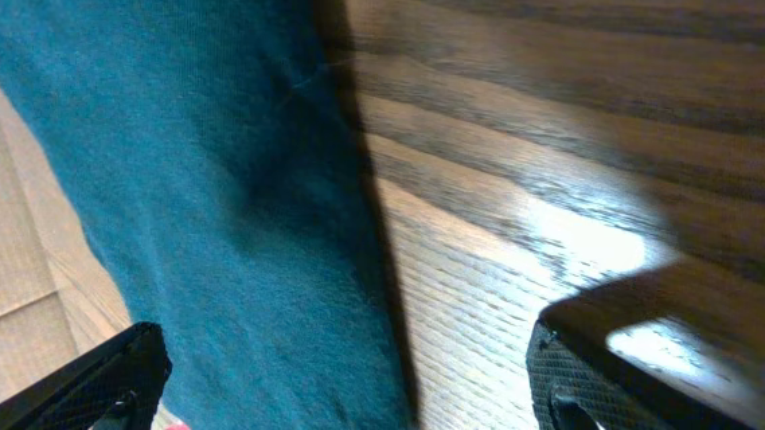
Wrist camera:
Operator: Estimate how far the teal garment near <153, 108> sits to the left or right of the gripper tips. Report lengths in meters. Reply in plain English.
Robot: Measured sideways from the fingers, the position of the teal garment near <153, 108> is 0.045 meters to the left.
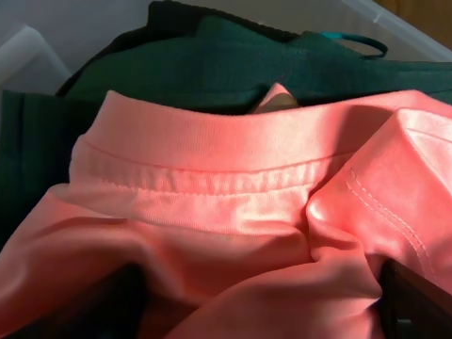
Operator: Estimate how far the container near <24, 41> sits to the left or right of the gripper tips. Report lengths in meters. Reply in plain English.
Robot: Measured sideways from the fingers, the position of the container near <24, 41> is 0.186 meters to the left.
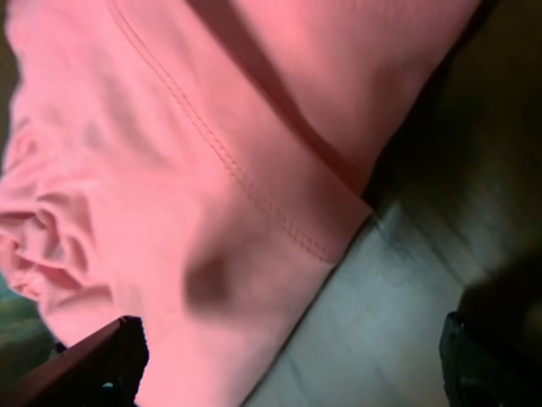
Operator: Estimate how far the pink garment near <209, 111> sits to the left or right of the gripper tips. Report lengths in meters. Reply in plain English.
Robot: Measured sideways from the fingers, the position of the pink garment near <209, 111> is 0.017 meters to the left.
